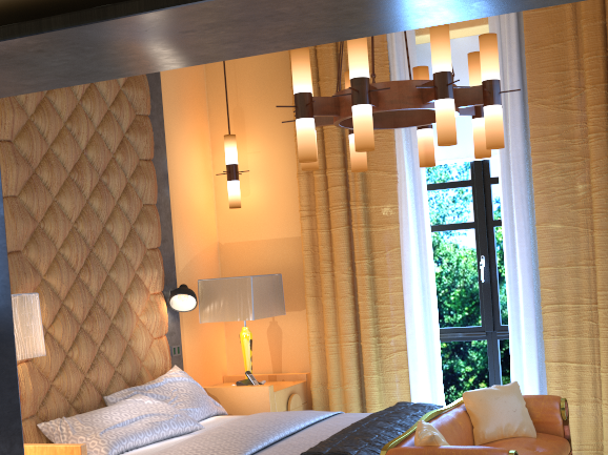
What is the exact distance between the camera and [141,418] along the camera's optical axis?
17.2 feet

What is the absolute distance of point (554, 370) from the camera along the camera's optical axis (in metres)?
5.96

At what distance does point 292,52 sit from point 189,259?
2.69 metres

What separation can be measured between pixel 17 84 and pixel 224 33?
86 cm

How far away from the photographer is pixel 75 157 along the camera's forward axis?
218 inches

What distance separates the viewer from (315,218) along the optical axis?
6.67m

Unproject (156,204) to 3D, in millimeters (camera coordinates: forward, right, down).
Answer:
(6340, -985, -150)

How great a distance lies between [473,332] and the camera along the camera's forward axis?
6.57 meters

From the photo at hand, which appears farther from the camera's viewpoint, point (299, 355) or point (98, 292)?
point (299, 355)

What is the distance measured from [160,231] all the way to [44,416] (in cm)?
162

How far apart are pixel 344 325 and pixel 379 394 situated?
540 mm

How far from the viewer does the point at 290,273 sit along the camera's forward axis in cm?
690

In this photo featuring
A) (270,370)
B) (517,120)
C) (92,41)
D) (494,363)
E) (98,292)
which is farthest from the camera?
(270,370)

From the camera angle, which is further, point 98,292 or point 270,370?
point 270,370

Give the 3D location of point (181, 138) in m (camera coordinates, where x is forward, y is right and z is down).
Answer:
(6.82, -0.87, -0.64)

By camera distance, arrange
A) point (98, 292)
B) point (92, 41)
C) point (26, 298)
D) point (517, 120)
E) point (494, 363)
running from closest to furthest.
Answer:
point (92, 41)
point (26, 298)
point (98, 292)
point (517, 120)
point (494, 363)

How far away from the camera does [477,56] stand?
473 centimetres

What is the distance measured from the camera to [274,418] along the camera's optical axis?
17.2 feet

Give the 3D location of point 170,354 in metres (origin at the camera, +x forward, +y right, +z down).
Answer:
(6.32, -0.90, 0.86)

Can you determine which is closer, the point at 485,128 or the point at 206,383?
the point at 485,128

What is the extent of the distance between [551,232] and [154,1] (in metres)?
4.15

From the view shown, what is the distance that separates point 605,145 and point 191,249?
2957mm

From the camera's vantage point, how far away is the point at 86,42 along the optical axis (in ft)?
8.64
